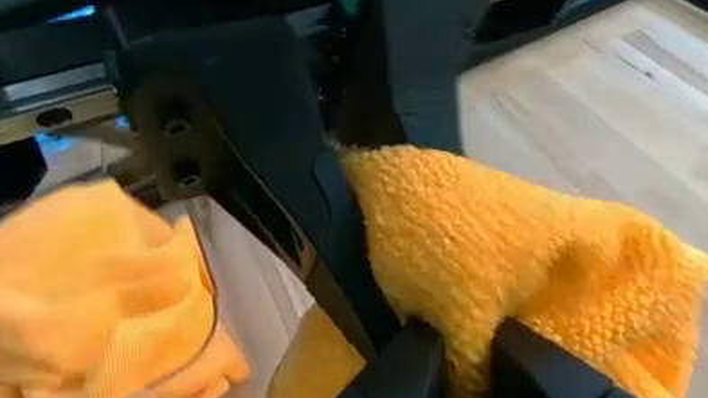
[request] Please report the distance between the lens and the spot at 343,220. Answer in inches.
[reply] 4 inches
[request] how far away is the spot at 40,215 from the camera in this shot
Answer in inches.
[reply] 16 inches
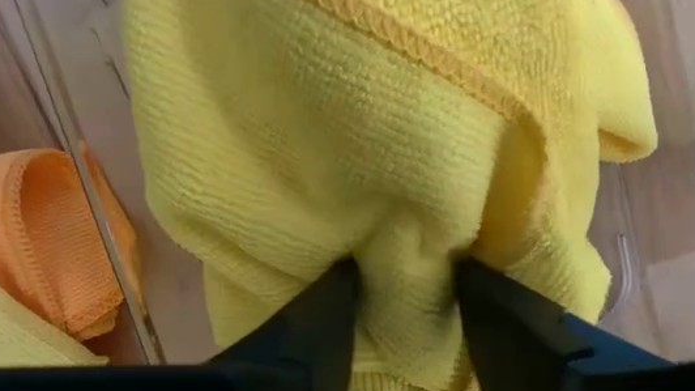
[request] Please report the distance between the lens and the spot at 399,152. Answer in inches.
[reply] 3 inches
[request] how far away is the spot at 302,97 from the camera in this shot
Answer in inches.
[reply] 3 inches
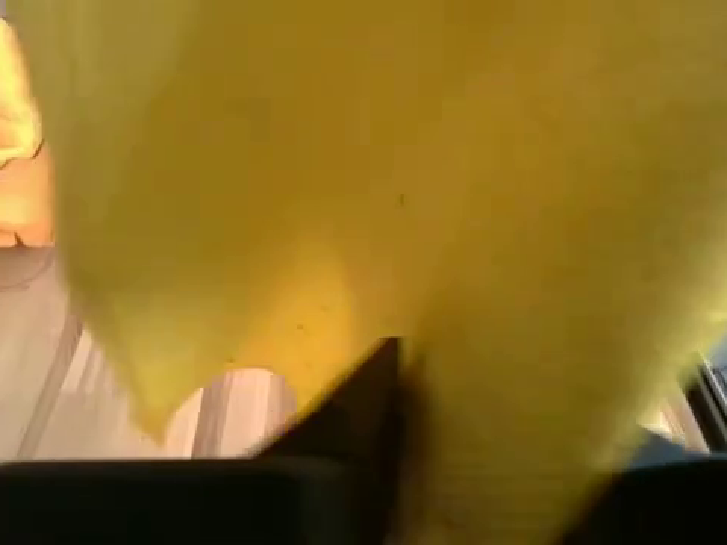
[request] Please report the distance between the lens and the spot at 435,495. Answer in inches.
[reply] 3 inches
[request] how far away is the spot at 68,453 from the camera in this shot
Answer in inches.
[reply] 12 inches
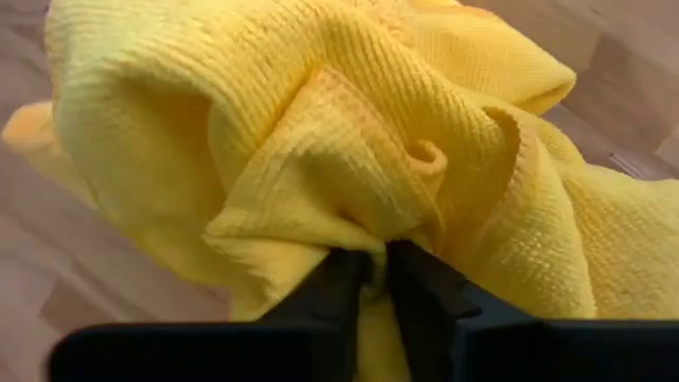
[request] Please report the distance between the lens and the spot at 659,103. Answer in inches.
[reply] 6 inches
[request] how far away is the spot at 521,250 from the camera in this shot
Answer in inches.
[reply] 4 inches
